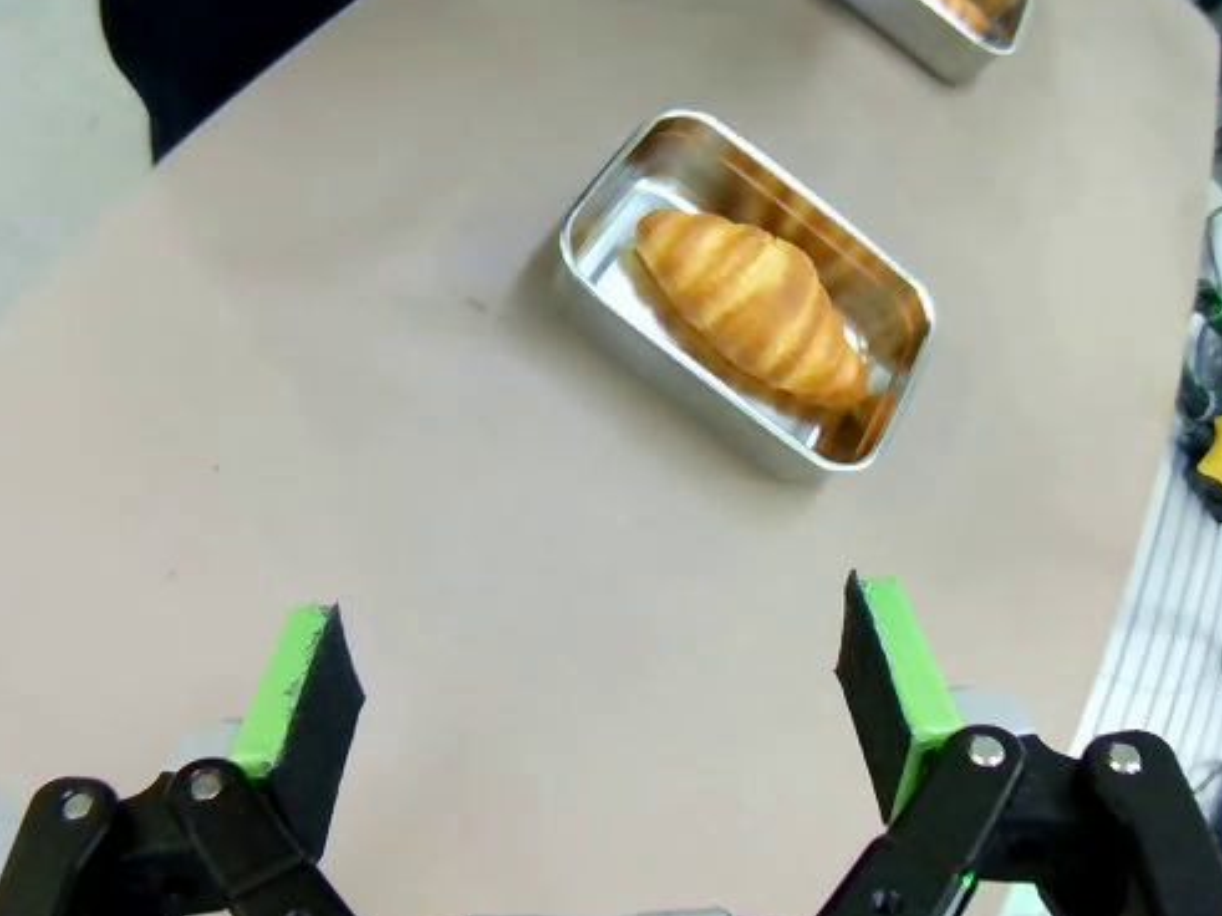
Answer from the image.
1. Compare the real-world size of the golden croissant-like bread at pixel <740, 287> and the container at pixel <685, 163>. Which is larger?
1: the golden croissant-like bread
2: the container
2
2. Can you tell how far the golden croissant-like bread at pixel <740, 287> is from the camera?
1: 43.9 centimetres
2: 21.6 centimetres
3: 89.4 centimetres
1
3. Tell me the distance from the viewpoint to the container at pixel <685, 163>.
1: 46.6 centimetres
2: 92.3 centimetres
1
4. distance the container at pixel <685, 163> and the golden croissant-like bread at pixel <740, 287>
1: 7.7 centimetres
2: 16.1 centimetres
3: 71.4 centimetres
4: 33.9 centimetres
1
